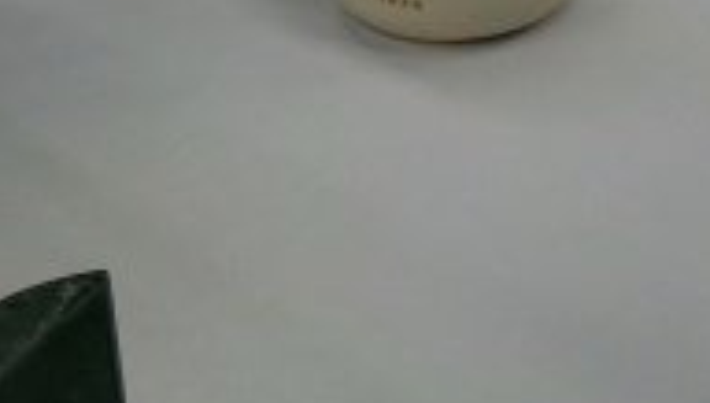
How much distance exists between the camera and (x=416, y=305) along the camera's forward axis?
208 mm

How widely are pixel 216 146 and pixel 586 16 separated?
0.158 metres

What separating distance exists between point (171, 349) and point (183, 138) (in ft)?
0.310

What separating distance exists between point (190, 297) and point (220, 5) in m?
0.177

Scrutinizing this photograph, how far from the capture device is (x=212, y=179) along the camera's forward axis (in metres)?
0.259

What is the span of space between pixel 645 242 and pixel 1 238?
18.7cm

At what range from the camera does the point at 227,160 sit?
26.5 centimetres

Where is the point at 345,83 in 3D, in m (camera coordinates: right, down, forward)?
(-0.003, -0.043, 0.297)

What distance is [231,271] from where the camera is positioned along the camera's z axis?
225 millimetres

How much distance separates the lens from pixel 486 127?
0.878 ft

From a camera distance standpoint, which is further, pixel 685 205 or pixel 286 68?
pixel 286 68

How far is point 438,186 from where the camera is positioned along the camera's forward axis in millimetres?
246

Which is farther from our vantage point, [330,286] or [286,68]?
[286,68]

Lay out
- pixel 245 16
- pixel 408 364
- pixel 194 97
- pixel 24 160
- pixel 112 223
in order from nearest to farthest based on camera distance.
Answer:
pixel 408 364 → pixel 112 223 → pixel 24 160 → pixel 194 97 → pixel 245 16

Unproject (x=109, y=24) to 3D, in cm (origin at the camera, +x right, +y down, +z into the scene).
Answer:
(-10.2, -7.4, 34.9)

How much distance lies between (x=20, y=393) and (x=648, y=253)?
0.592 feet

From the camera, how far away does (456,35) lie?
0.303m

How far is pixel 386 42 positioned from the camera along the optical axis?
1.042ft

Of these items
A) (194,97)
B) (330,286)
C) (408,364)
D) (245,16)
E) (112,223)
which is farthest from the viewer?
(245,16)

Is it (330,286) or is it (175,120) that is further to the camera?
(175,120)

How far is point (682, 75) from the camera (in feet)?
0.929

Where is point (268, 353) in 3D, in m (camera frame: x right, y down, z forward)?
(-0.021, 0.038, 0.200)

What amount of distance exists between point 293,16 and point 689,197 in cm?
18.3
